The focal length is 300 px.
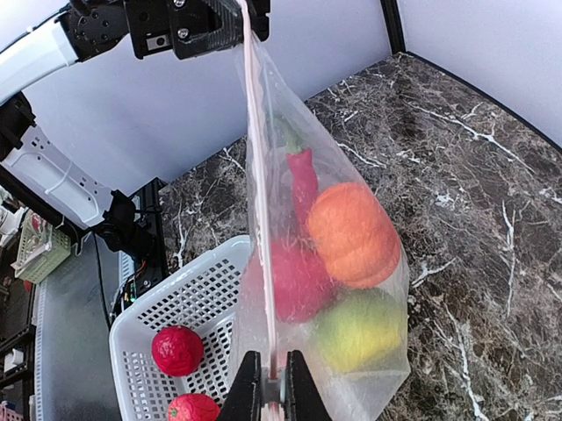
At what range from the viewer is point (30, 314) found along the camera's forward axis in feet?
2.134

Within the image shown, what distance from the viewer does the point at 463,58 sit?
0.492 meters

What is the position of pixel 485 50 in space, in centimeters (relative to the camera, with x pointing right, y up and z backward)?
(40.6, 30.8, -41.9)

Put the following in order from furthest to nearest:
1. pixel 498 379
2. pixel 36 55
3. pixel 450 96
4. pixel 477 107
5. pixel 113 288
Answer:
pixel 113 288 → pixel 450 96 → pixel 477 107 → pixel 498 379 → pixel 36 55

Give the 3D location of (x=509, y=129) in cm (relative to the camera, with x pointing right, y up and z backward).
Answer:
(42.0, 14.5, -40.5)

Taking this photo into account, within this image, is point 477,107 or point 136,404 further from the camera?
point 477,107

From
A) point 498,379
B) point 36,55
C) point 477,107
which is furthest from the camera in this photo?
point 477,107

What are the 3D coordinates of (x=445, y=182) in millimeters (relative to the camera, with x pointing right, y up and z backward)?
(266, 43, -410)

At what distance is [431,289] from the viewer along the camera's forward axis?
0.338 meters

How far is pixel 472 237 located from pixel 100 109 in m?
0.722

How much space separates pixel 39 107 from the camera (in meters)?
0.484

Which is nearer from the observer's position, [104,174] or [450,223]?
[450,223]

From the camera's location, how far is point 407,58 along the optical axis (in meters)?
0.616

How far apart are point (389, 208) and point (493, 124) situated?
270mm

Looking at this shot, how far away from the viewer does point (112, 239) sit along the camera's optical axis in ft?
1.558

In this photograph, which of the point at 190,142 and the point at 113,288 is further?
the point at 190,142

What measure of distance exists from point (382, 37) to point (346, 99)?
0.812 feet

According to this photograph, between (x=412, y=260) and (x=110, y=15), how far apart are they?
17.45 inches

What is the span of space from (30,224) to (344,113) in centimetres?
94.1

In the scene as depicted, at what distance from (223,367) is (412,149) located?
45.4 cm

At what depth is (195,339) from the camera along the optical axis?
370 mm

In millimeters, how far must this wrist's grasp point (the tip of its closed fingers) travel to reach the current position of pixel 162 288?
318

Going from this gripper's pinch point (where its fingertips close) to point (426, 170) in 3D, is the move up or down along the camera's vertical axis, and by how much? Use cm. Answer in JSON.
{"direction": "up", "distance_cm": 11.7}

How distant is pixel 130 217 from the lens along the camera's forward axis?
19.46 inches

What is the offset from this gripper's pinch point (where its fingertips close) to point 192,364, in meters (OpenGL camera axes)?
(-0.106, -0.150, -0.258)

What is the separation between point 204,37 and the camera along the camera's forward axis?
151mm

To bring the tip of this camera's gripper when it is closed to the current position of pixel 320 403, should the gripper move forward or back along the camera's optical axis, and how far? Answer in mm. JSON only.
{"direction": "back", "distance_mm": 30}
